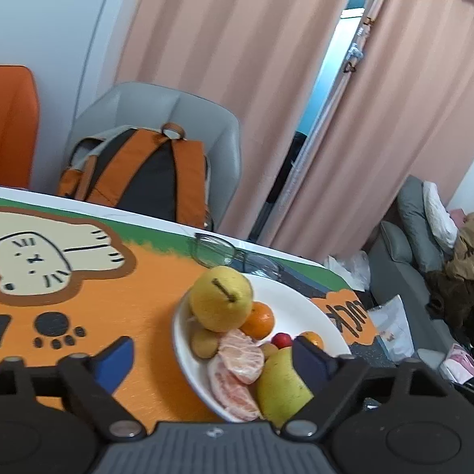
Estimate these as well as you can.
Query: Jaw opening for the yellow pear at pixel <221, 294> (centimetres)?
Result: 5.6 cm
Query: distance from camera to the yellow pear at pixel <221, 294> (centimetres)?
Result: 24.7 cm
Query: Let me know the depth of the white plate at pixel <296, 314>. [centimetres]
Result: 35.7 cm
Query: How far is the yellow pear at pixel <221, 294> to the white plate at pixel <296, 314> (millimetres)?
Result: 149 mm
